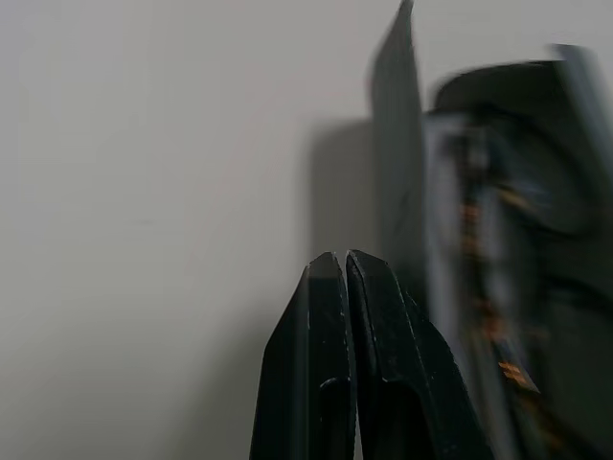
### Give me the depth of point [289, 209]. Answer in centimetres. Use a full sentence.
Looking through the camera, point [289, 209] is about 14.9cm away.

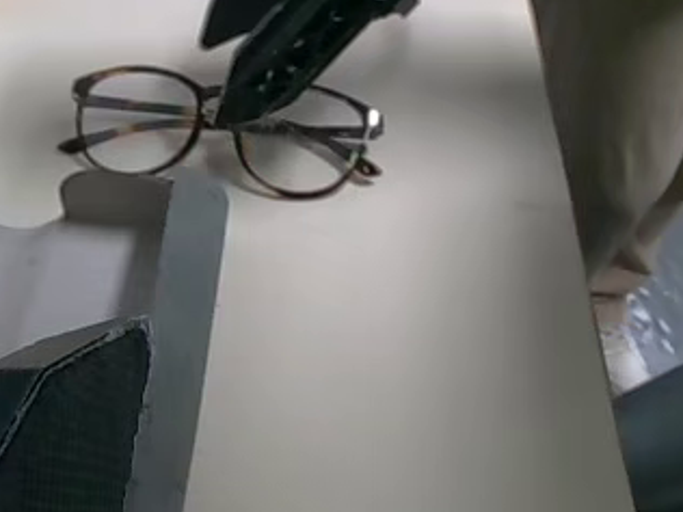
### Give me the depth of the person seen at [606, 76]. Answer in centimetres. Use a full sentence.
Looking through the camera, the person seen at [606, 76] is about 81.6cm away.

